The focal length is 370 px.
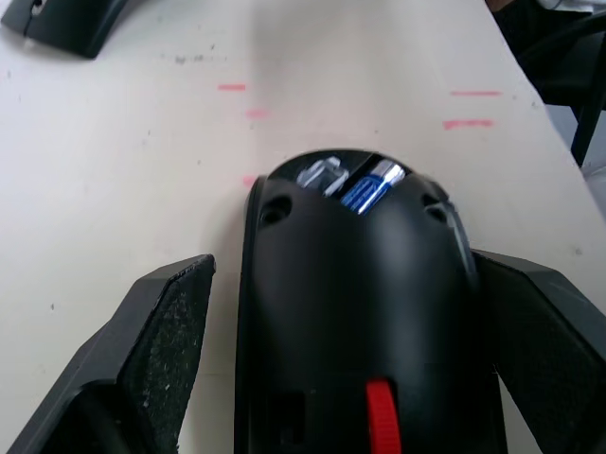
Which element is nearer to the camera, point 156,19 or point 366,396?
point 366,396

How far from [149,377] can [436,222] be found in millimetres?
75

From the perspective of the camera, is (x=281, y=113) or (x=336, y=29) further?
(x=336, y=29)

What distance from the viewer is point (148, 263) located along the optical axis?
0.116m

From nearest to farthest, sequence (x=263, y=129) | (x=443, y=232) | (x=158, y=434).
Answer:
(x=158, y=434) → (x=443, y=232) → (x=263, y=129)

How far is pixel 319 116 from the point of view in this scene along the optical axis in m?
0.155

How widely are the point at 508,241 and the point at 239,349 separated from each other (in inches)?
3.67

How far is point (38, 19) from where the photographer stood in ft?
0.536

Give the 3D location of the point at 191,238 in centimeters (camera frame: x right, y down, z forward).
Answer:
(-3.7, 0.3, 12.1)

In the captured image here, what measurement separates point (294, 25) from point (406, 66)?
0.065 metres

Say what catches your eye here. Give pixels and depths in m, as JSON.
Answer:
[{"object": "slim blue battery", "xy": [372, 187], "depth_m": 0.108}]

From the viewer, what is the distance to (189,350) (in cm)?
8.2

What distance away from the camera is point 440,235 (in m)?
0.094

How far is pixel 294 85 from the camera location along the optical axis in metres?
0.166

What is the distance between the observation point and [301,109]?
0.516ft

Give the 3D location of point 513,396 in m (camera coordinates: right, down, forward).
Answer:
(0.044, 0.036, 0.077)

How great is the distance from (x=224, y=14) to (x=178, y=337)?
188 mm

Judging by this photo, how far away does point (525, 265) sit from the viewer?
0.266ft
